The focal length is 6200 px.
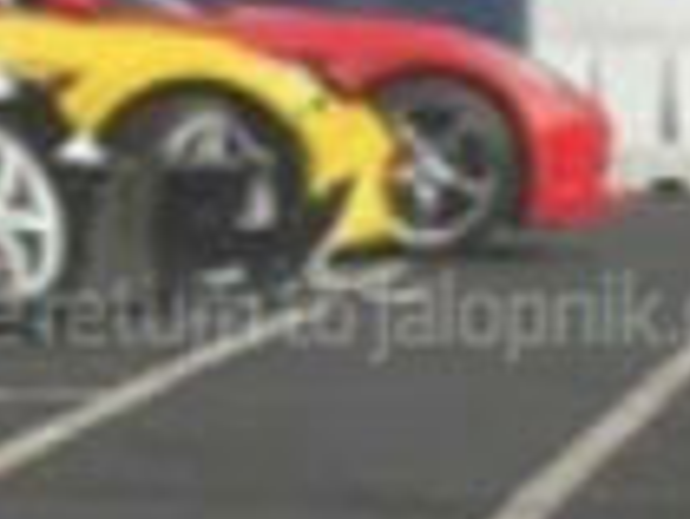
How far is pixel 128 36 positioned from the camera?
1699 cm

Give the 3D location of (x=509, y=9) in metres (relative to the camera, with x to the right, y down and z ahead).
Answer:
(0.59, -0.90, 22.38)

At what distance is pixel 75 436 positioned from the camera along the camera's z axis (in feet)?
42.5

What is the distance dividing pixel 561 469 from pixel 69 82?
15.0 feet

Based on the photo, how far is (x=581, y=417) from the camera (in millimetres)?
13461

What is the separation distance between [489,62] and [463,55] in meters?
0.08

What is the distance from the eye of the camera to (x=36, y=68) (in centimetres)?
1641

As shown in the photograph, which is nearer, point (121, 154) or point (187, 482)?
point (187, 482)

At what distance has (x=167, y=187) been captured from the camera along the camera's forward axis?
16.6 metres

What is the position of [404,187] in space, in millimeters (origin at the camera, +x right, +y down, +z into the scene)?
(173, -212, 18165)

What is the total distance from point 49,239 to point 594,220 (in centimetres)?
449

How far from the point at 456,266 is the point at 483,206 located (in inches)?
9.3

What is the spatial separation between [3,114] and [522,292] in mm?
2203

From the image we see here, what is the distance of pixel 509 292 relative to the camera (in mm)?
17294

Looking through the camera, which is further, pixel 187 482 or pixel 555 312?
pixel 555 312

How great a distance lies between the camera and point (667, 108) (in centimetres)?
2323

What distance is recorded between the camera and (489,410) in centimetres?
1356

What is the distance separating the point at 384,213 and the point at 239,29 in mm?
951

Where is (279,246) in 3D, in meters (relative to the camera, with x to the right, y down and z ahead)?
(-0.18, -0.04, 16.80)

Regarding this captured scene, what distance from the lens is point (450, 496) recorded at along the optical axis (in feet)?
38.4
